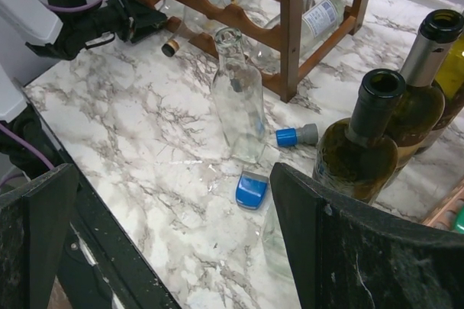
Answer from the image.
Let's figure out how wide the blue cap at pixel (252, 182) is. I need it in cm. 4.2 centimetres
Measure how far the dark green bottle at pixel (417, 114) and the blue cap at pixel (252, 182) are from each other. I need it in cm. 24.4 centimetres
Which is farther away in this picture, the blue cap at pixel (252, 182) or the dark green bottle at pixel (417, 114)? the blue cap
